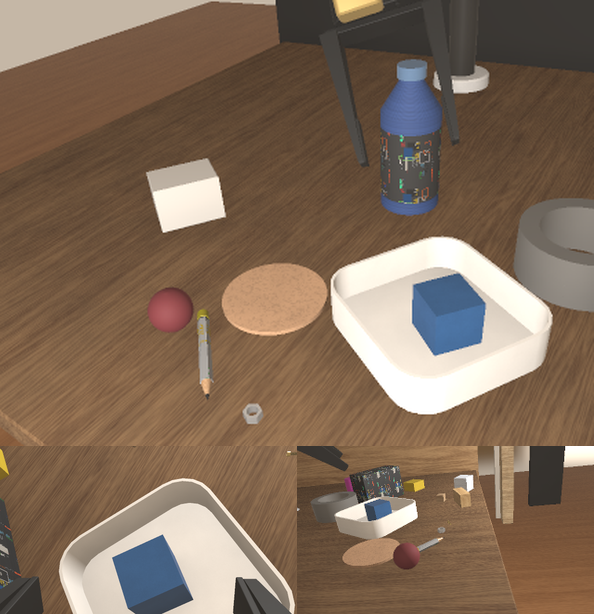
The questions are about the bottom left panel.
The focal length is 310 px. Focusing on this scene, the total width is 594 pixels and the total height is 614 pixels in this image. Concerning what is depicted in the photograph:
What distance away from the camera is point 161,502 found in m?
0.275

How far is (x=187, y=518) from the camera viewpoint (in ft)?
0.918

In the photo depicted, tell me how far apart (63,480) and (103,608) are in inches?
6.32

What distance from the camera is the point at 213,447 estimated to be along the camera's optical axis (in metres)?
0.312

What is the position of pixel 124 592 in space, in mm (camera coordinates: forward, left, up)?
(218, 16, -44)

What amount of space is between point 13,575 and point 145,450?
182 mm

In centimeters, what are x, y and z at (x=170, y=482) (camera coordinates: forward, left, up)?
(26.1, -1.8, 3.9)

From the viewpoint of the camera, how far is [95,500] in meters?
0.324

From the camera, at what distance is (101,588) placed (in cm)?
27.2

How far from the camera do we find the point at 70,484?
34.4 centimetres

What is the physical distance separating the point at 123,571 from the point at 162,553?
31 millimetres

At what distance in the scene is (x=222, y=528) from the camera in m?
0.265

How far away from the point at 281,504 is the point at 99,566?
169 mm

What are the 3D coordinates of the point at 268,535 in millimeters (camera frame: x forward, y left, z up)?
(254, -99, -5)

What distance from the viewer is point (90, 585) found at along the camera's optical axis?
0.908ft

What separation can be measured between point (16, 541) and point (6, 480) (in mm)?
91

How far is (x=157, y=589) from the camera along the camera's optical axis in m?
0.212
